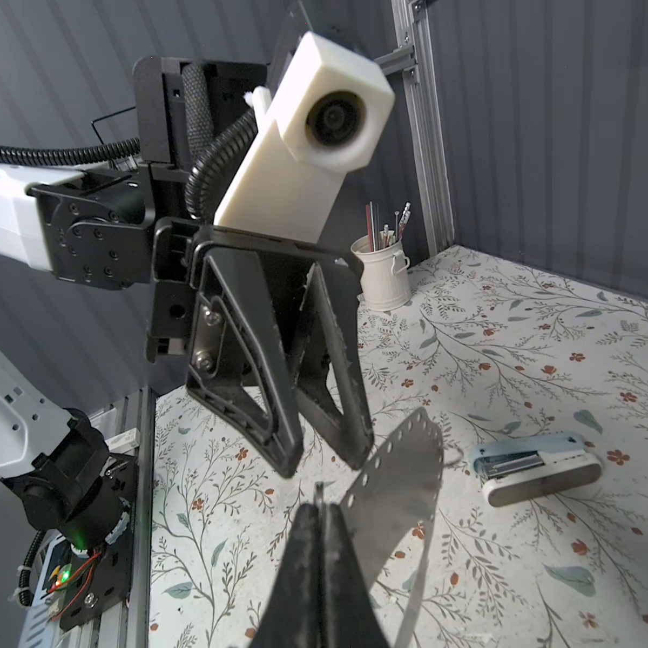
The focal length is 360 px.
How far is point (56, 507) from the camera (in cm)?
38.0
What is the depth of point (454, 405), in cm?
45.8
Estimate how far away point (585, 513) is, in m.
0.318
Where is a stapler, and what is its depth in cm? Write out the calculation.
Pixel: (525, 468)
Endpoints: (481, 478), (586, 450)
Apparent size = √((586 − 481)² + (478 − 450)²) = 109 px
Actual size ≈ 9.6 cm
Depth = focal length × actual size ÷ apparent size = 360 × 9.6 ÷ 109 = 31.7 cm
